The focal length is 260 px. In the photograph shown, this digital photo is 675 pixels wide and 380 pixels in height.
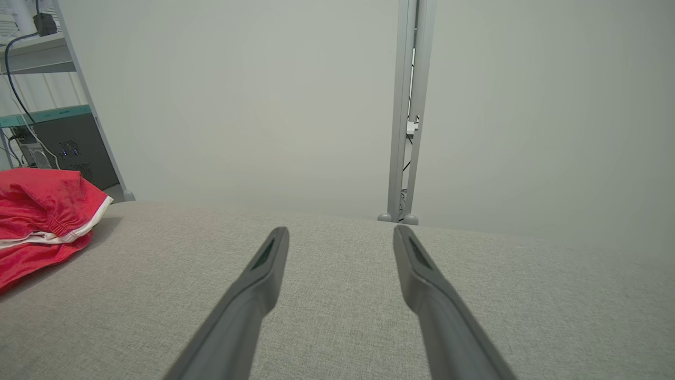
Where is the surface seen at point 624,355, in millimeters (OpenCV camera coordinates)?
(250, 143, 212)

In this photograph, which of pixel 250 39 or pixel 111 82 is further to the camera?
pixel 111 82

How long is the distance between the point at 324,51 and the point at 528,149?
0.511 metres

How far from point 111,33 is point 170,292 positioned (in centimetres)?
83.4

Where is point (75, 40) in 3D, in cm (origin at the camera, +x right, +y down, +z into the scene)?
(-79.1, -45.6, 74.9)

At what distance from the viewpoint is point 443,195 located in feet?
2.232

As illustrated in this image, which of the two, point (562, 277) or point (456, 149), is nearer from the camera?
point (562, 277)

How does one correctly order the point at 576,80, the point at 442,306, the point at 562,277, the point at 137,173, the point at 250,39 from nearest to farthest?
the point at 442,306
the point at 562,277
the point at 576,80
the point at 250,39
the point at 137,173

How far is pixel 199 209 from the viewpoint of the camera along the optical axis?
51.2 cm

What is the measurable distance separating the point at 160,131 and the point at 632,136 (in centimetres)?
119.5

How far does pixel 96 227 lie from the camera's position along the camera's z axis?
442 millimetres

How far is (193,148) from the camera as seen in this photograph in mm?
805

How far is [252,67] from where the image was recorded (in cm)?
65.6

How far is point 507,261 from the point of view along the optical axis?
34.2cm

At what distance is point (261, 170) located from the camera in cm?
77.7

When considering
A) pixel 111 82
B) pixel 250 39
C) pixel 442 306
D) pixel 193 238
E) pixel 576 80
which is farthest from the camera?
pixel 111 82

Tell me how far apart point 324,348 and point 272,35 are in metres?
0.651

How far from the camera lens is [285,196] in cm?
79.4

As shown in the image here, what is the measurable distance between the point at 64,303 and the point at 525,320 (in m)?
0.484

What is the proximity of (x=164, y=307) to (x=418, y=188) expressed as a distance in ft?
1.946

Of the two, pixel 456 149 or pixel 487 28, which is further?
pixel 456 149

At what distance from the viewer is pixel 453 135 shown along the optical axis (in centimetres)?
61.4

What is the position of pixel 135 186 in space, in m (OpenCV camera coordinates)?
(-0.731, -0.015, 0.941)
